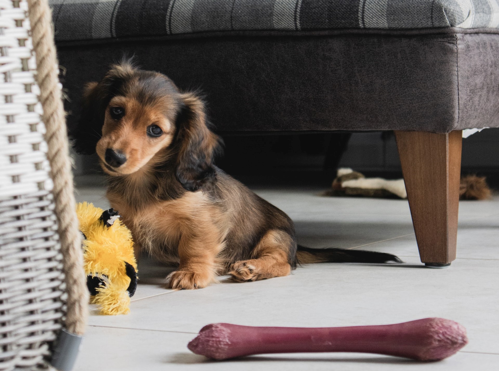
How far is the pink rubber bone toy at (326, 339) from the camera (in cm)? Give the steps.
Opposite edges: (192, 339), (467, 338)
Real span ≈ 25.1 cm
Apparent span = sqrt((467 - 192)^2 + (339 - 338)^2) = 275 px
Focal length ≈ 1810 px
Distance from the camera = focal length * real span / apparent span = 1810 * 25.1 / 275 = 165.2 cm
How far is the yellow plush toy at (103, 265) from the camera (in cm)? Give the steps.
Opposite edges: (92, 203), (107, 314)
Real span ≈ 11.3 cm
Apparent span = sqrt((107 - 92)^2 + (314 - 203)^2) = 112 px
Distance from the camera = focal length * real span / apparent span = 1810 * 11.3 / 112 = 182.6 cm
